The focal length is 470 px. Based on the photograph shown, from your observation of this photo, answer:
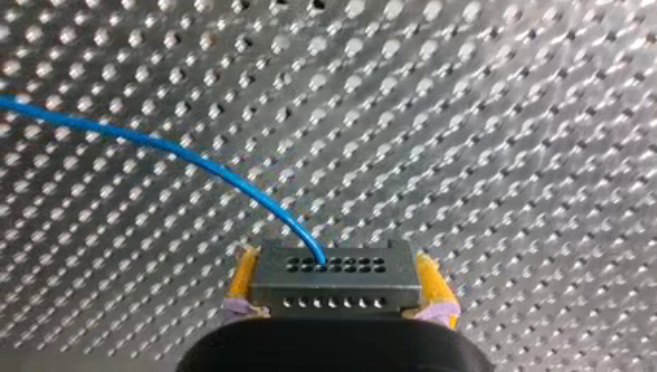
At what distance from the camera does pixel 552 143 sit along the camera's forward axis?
10.57 inches

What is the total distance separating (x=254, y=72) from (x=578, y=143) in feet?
0.62

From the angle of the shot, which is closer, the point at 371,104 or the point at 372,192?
the point at 371,104

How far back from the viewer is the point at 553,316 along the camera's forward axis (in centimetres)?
32.5

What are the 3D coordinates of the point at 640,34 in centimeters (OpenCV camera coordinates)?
(15.9, -8.4, 23.8)

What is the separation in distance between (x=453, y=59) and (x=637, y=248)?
17.2cm

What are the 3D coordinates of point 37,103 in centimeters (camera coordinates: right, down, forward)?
(-17.8, -5.8, 28.5)

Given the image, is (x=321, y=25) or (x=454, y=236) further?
(x=454, y=236)

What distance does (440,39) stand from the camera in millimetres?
248

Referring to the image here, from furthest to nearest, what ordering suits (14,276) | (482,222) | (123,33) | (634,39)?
(14,276) → (482,222) → (123,33) → (634,39)

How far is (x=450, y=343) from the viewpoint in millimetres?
79

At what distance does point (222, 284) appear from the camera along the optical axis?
34.1 cm

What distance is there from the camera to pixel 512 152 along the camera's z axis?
0.27m

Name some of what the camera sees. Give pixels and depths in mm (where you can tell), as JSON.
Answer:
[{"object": "connector", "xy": [337, 278], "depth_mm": 116}, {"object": "blue cable", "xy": [157, 143]}]

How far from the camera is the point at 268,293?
4.49 inches

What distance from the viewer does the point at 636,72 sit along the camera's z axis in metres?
0.25

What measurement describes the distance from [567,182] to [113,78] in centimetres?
27.5

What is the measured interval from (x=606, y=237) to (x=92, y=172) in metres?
0.33
